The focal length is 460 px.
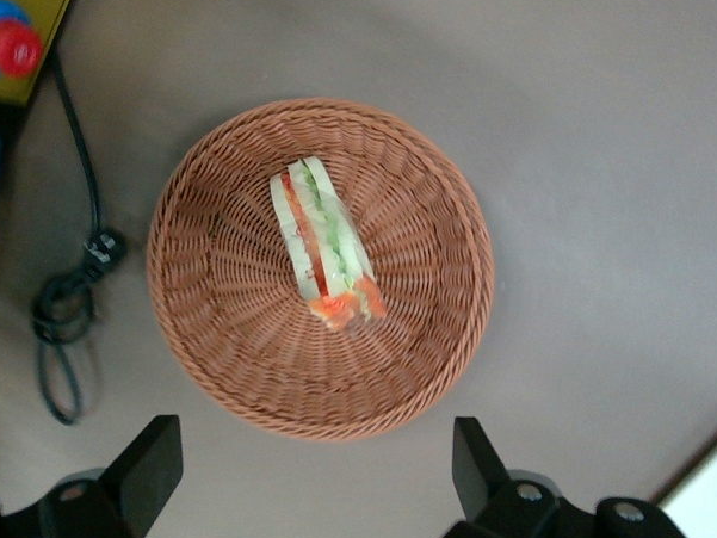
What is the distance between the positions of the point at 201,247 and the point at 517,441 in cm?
36.1

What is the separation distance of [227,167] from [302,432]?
24.5 centimetres

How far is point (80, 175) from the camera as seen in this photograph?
44.8cm

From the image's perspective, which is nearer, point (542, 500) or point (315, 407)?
point (542, 500)

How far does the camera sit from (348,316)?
33.9 centimetres

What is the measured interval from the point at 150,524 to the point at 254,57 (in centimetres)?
38.8

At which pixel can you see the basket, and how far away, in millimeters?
[222, 339], 443 millimeters

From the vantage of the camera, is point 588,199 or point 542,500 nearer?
point 542,500

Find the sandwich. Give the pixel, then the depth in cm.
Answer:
(321,245), 33.0 cm

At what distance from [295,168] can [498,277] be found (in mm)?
207

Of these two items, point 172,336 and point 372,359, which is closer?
point 172,336

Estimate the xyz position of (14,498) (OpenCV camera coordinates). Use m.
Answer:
(-0.402, 0.268, 0.533)

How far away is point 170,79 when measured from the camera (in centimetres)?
42.2

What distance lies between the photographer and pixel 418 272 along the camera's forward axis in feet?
1.37

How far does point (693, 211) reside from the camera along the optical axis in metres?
0.40

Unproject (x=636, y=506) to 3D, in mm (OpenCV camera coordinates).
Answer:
(58, 49, 95)

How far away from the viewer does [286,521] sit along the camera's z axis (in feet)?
1.65

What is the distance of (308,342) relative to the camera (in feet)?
1.45

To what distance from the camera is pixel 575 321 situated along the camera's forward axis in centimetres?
42.8
